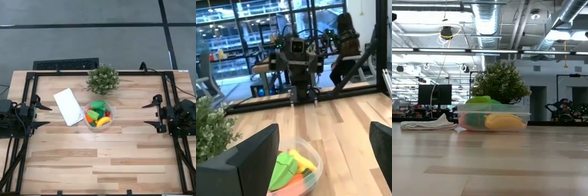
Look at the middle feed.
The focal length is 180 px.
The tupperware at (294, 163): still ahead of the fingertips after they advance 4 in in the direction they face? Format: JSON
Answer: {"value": true}
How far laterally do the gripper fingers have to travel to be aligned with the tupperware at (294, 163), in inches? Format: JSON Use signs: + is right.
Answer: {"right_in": -1.5}
